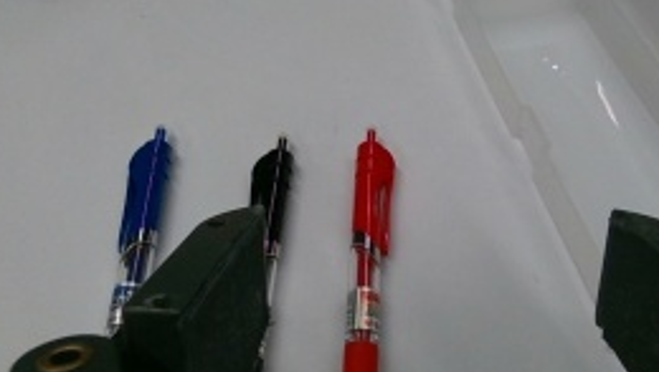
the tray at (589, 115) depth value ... 9.6 inches
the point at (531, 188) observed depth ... 8.8 inches
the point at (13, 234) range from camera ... 9.0 inches
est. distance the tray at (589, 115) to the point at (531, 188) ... 2.1 inches
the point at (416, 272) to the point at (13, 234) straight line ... 6.3 inches
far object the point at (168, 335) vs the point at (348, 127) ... the point at (348, 127)
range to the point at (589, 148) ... 9.2 inches
